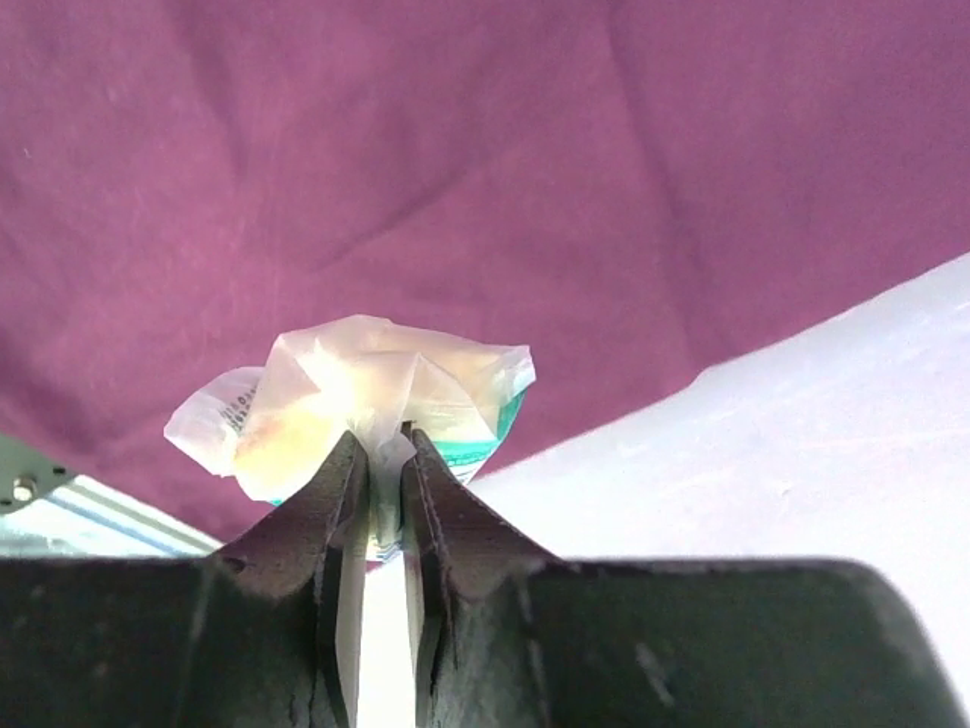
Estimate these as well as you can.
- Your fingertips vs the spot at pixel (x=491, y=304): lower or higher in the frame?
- lower
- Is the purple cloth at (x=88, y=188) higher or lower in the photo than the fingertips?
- higher
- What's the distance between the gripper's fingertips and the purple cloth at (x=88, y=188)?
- 5.7 in
